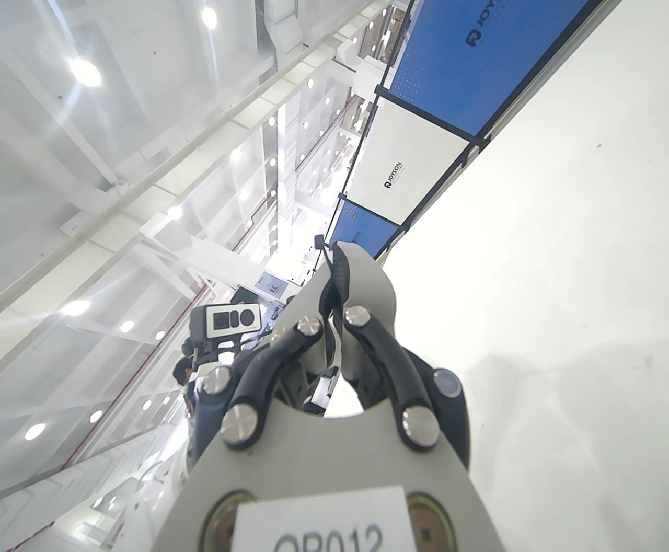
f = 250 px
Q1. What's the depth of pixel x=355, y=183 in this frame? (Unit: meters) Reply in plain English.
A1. Close to 2.87 metres.

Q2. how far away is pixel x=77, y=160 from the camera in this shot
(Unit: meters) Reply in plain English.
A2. It's about 4.16 metres away.

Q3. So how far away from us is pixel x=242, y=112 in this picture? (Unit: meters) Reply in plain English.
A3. Around 5.92 metres.

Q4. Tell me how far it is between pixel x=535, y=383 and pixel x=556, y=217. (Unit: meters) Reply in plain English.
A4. About 0.13 metres apart.

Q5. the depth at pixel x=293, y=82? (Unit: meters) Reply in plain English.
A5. Roughly 6.48 metres from the viewpoint.

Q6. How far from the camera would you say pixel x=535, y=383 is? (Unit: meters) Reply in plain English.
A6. Estimated at 0.15 metres.

